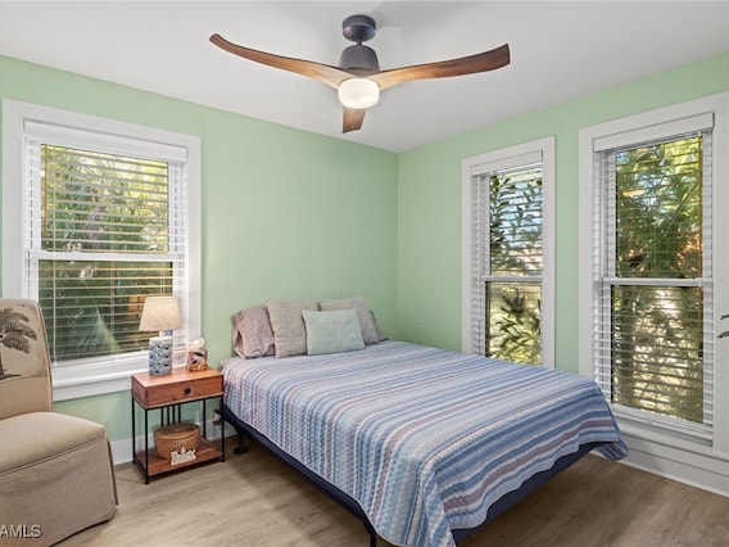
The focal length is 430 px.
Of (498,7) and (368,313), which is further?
(368,313)

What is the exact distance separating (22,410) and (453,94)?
3314 millimetres

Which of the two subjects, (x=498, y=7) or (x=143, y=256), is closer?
(x=498, y=7)

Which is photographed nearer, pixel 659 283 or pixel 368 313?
pixel 659 283

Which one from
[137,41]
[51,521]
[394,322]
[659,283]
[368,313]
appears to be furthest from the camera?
[394,322]

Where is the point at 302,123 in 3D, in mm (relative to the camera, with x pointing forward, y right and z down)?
(3715, -537, -1290)

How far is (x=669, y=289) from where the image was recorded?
2.86m

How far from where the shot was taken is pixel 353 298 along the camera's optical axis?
3.96 m

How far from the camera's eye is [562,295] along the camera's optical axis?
328cm

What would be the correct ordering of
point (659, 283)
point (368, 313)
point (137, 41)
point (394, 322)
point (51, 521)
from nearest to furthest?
point (51, 521) < point (137, 41) < point (659, 283) < point (368, 313) < point (394, 322)

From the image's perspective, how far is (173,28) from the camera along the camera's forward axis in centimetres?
230

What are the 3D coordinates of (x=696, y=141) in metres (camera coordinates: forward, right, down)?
(2.72, 2.09, -0.83)

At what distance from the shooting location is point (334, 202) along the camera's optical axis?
4.11m

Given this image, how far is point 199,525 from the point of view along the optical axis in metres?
2.20

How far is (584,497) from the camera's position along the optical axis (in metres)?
2.49

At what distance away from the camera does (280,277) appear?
3.75 metres

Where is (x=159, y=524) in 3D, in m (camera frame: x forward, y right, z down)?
(2.21, -1.05, 1.29)

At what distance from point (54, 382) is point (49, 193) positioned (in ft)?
3.96

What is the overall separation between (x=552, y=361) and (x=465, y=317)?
2.80ft

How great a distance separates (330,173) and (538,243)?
196 cm

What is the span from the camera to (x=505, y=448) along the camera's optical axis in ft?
6.23

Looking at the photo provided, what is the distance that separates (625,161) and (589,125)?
36 cm

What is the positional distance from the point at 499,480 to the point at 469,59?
188 centimetres
